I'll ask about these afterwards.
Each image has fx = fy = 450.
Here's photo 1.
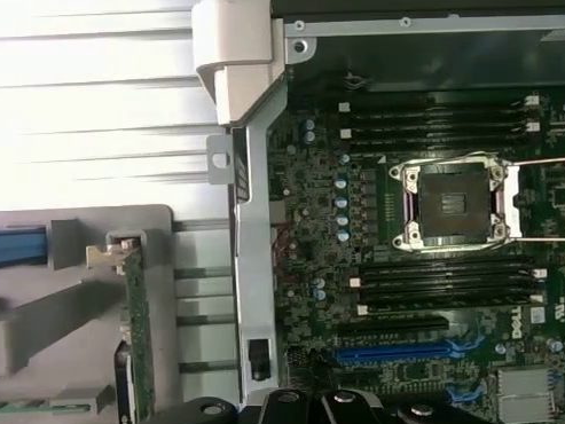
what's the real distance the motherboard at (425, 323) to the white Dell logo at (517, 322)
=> It comes to 7.9 cm.
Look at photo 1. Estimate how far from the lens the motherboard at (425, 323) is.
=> It's about 35.6 cm away.
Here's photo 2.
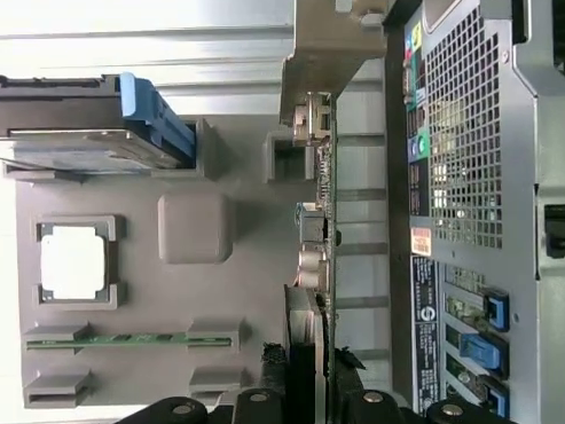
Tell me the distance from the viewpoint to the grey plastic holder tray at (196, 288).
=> About 32.6 cm from the camera.
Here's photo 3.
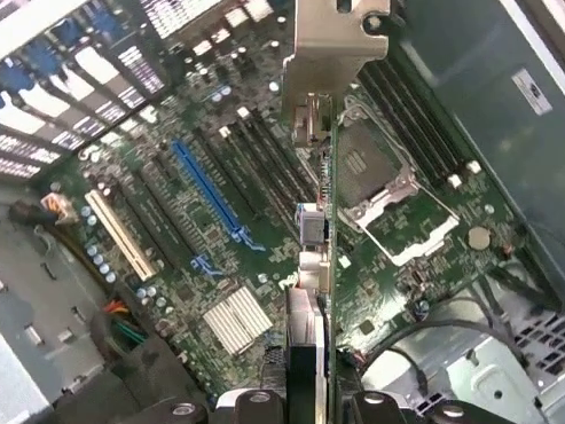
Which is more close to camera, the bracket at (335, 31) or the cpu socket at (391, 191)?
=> The bracket is closer to the camera.
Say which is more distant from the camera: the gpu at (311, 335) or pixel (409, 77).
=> The farther one is pixel (409, 77).
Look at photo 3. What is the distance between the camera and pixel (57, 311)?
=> Looks like 30.1 cm.
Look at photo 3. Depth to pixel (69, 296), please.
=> Roughly 32.8 cm from the viewpoint.
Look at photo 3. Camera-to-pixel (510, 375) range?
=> I'd estimate 30.2 cm.
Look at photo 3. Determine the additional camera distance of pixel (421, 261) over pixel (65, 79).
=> Around 10.0 cm, I think.
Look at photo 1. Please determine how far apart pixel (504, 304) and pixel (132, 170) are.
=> 32.0 cm or so.
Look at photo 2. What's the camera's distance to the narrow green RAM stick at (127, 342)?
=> About 30.1 cm.
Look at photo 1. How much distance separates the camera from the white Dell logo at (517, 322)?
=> I'd say 36.3 cm.
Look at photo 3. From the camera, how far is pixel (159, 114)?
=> Depth: 38.8 cm.
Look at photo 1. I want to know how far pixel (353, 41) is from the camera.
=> The camera is 22.3 cm from pixel (353, 41).
